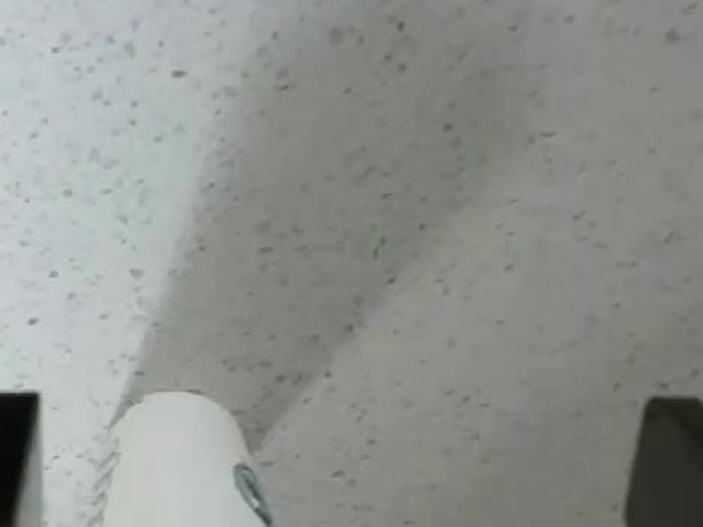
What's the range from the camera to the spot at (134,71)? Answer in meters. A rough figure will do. About 0.33 meters.
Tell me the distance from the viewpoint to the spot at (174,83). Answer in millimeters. About 334 millimeters.
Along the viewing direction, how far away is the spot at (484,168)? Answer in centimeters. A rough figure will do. About 37 centimeters.
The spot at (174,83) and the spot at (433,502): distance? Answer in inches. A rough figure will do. About 8 inches.
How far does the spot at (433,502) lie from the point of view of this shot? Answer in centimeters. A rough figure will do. About 43 centimeters.
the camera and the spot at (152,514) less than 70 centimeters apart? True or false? True.
